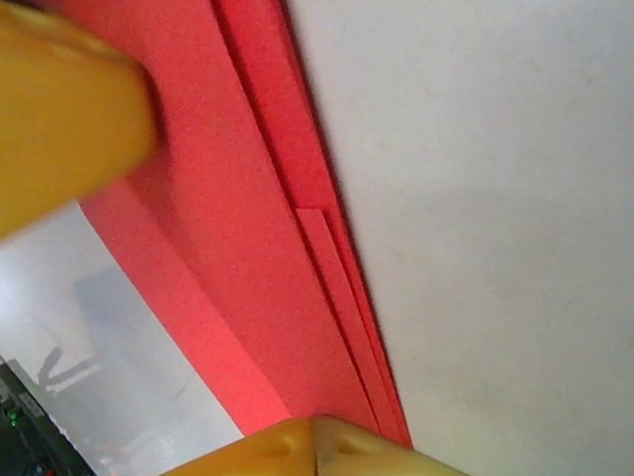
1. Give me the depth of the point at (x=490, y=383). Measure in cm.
6.2 centimeters.
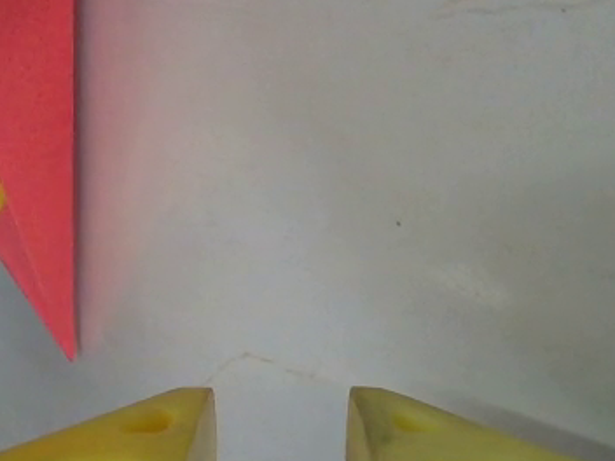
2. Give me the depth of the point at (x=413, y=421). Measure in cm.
8.3 centimeters.
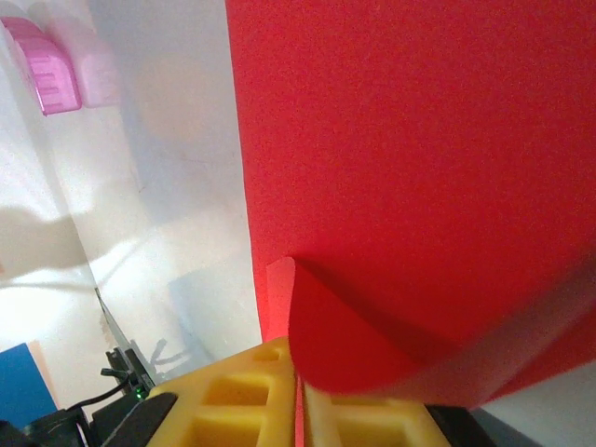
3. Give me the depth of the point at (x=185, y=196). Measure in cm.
14.0 centimeters.
